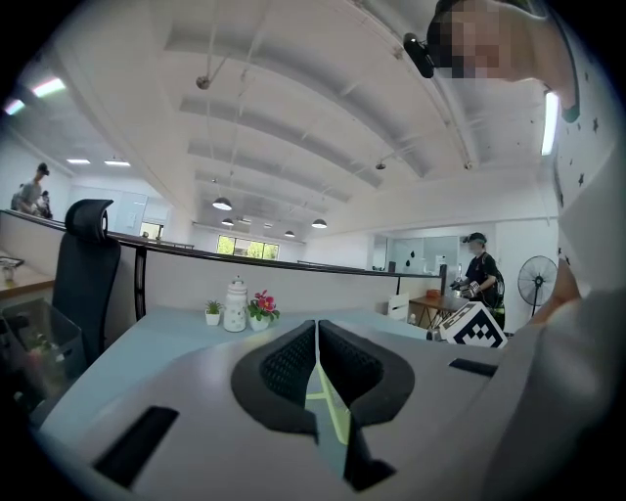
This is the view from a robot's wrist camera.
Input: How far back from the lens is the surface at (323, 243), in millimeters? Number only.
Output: 5996
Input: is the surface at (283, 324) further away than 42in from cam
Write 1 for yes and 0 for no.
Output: 0
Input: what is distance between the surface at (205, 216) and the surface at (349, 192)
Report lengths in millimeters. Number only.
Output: 5449
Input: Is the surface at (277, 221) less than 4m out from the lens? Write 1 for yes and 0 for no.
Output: 0
